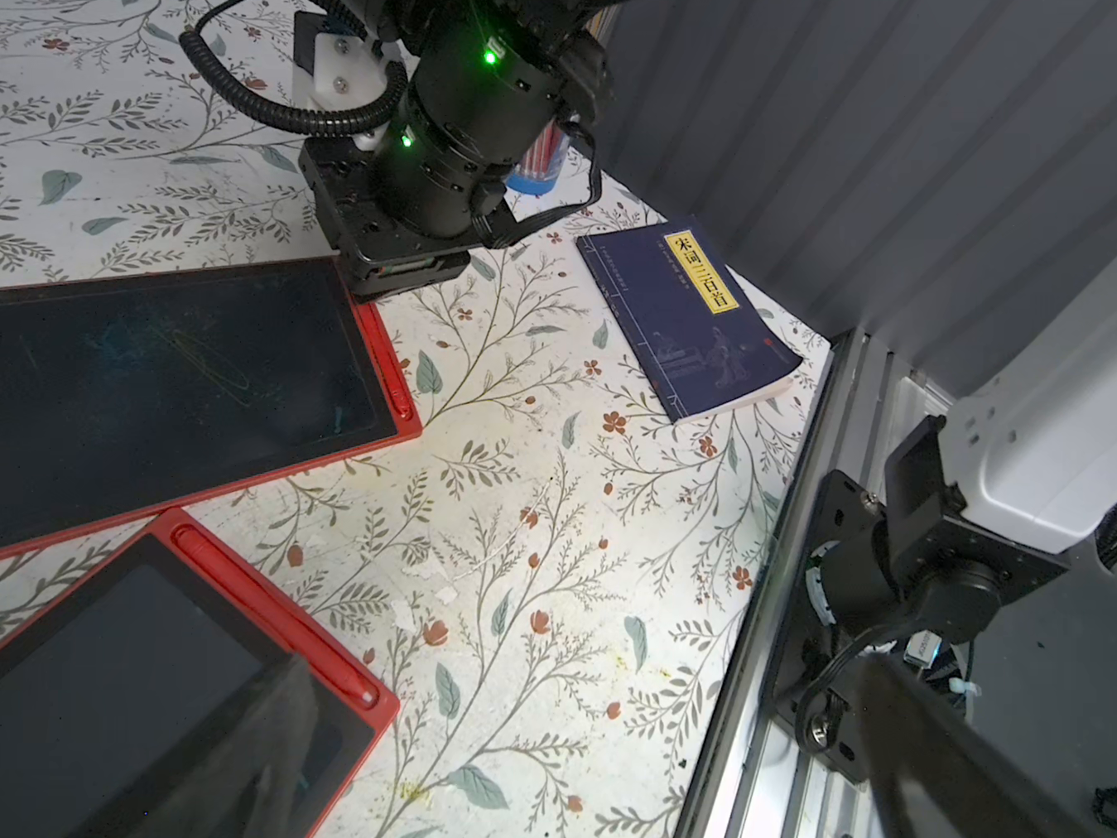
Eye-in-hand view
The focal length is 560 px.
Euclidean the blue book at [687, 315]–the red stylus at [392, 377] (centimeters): 25.2
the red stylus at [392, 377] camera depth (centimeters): 35.7
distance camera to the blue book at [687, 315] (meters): 0.483
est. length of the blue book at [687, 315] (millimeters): 187
